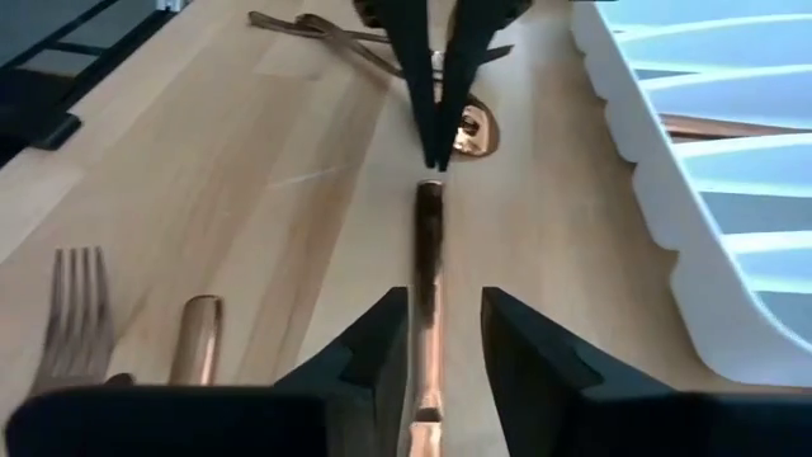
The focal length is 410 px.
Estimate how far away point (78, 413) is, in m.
0.035
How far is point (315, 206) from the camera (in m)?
0.203
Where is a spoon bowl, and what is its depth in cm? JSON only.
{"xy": [472, 127], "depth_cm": 24.2}
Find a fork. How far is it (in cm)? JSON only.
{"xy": [76, 305], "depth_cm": 16.4}
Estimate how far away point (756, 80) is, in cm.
23.4
